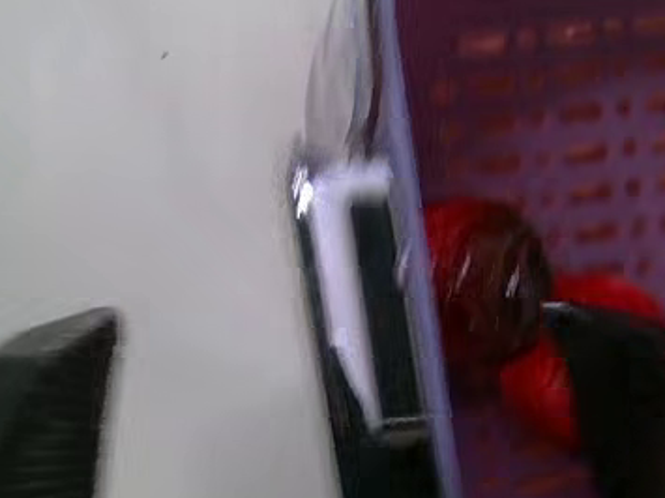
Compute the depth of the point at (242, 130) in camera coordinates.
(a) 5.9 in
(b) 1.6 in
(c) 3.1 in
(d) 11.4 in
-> a
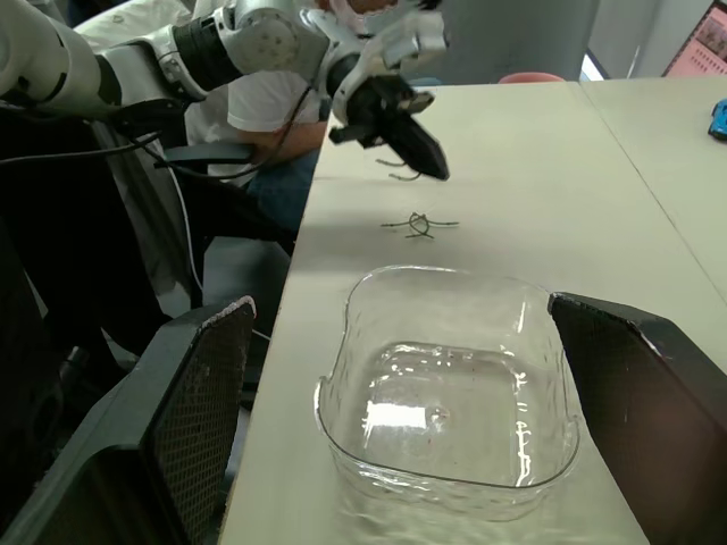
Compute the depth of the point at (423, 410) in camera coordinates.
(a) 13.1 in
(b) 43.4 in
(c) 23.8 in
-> a
